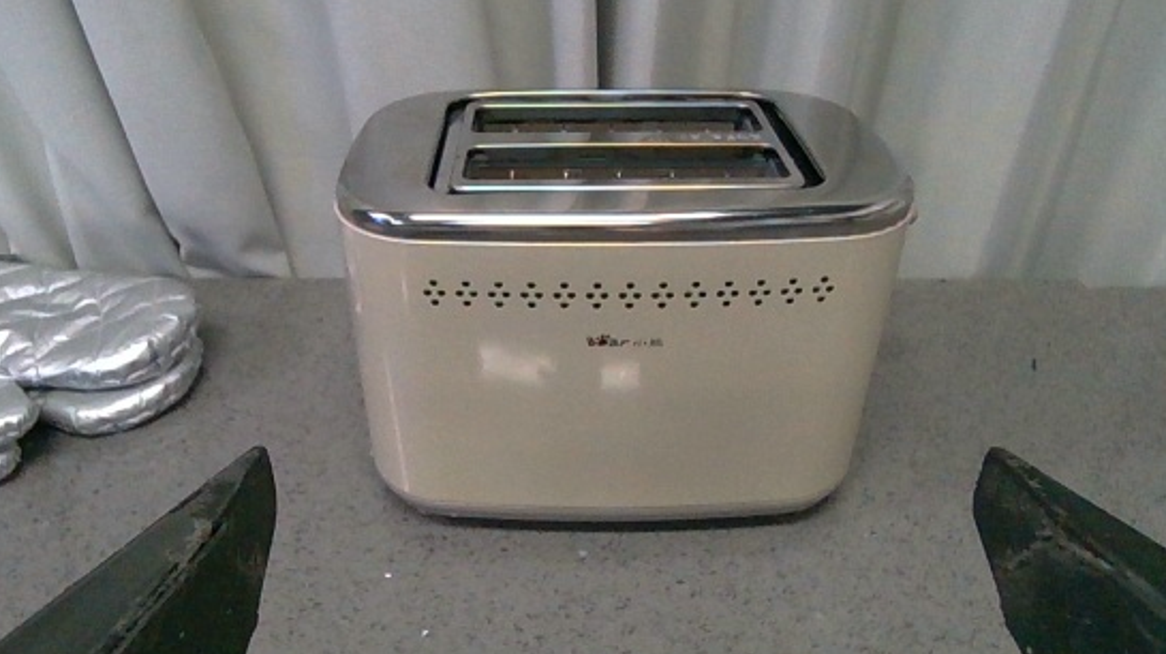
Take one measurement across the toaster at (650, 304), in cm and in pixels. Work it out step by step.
Physical size: about 23.3 cm
Edge pixels: (351, 304), (886, 304)
Size in the image = 886 - 351 = 535 px
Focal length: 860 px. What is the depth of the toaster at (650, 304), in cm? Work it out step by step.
Depth = focal length * physical size / size in the image = 860 * 23.3 / 535 = 37.5 cm
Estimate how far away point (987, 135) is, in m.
0.592
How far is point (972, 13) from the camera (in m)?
0.564
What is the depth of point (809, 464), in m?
0.408
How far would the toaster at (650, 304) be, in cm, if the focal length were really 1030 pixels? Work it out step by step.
Depth = focal length * physical size / size in the image = 1030 * 23.3 / 535 = 44.9 cm
